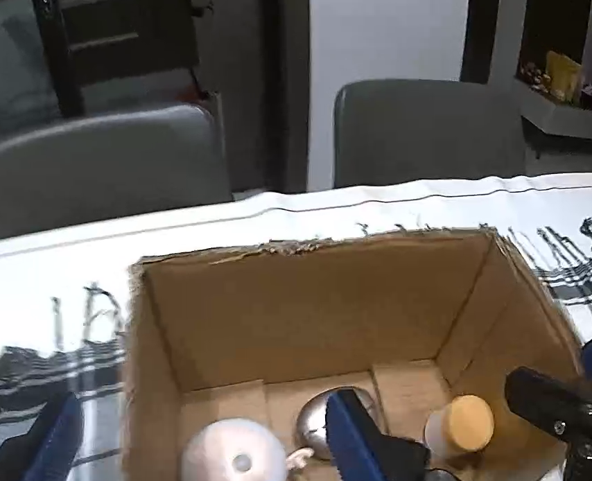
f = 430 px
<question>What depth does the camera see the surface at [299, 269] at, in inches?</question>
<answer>9.6 in</answer>
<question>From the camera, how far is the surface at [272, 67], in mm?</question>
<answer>1414 mm</answer>
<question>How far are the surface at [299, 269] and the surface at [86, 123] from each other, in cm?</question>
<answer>37.9 cm</answer>
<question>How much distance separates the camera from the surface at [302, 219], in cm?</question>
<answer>50.3 cm</answer>
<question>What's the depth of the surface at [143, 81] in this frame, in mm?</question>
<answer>2847 mm</answer>
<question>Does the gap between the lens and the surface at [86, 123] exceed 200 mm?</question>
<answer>yes</answer>
